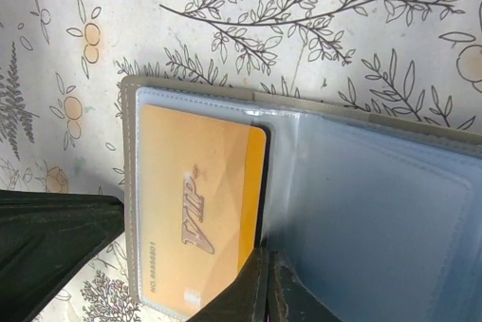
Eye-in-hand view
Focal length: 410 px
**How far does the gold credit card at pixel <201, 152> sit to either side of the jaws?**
Close to 2.4 centimeters left.

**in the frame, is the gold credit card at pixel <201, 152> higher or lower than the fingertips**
In the frame, the gold credit card at pixel <201, 152> appears higher than the fingertips.

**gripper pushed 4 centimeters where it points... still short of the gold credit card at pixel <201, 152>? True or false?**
False

